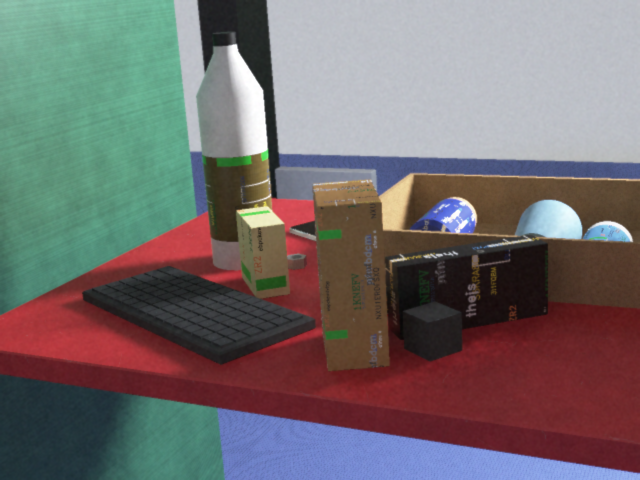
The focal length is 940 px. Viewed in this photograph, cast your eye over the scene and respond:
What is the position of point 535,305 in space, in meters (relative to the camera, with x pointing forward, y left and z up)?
(1.041, -0.238, -0.072)

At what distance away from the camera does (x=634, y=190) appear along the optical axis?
4.273ft

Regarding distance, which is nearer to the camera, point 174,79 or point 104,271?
point 104,271

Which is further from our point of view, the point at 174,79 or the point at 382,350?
the point at 174,79

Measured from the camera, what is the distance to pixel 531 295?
3.400 feet

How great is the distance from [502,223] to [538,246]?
37.0 cm

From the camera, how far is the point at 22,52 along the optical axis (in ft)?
4.284

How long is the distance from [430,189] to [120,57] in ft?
1.761

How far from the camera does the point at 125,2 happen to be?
1.509 meters

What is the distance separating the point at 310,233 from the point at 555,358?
53.4cm

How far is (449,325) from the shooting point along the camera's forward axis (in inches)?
37.49

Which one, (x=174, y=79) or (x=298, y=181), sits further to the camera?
(x=298, y=181)

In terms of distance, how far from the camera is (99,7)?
1.451m

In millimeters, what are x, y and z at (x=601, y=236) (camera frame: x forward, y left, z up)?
(1103, -329, 4)

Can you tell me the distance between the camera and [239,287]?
3.958ft

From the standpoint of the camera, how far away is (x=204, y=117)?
1229 mm

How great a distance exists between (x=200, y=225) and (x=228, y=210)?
0.267 m
